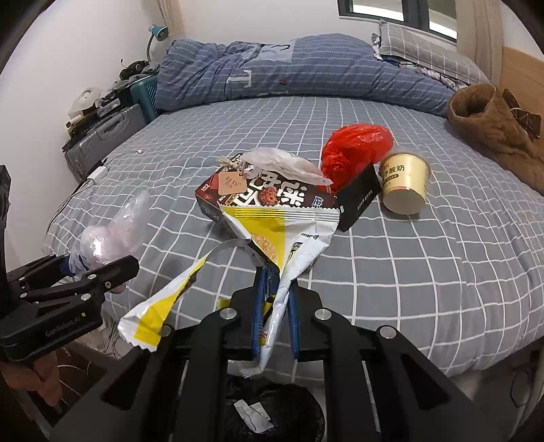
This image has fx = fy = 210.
Is the dark food box located at (258, 197) or the torn yellow-white snack wrapper located at (289, 234) the nearer one?
=> The torn yellow-white snack wrapper
Distance of the spot at (197, 228) relative to the dark food box located at (258, 197)? Give it in inches.
=> 4.6 in
Measure the straight-line distance from the grey checked bed located at (425, 266) to the torn yellow-white snack wrapper located at (289, 234). Give it in inches.
=> 7.6 in
Which one is farther, camera-wise: the grey checked bed located at (425, 266) or the spot at (309, 98)?
=> The spot at (309, 98)
Does the camera see the spot at (401, 199) from a shorter distance than the spot at (144, 77)? Yes or no?
=> Yes
Which is the more distant of the spot at (273, 176) and the spot at (406, 271)?
=> The spot at (273, 176)
is the camera less than 30 in away from the spot at (197, 228)
Yes or no?
=> Yes
Tell me the distance from the viewpoint to the spot at (339, 366). Give it in inches.
=> 1.9 in
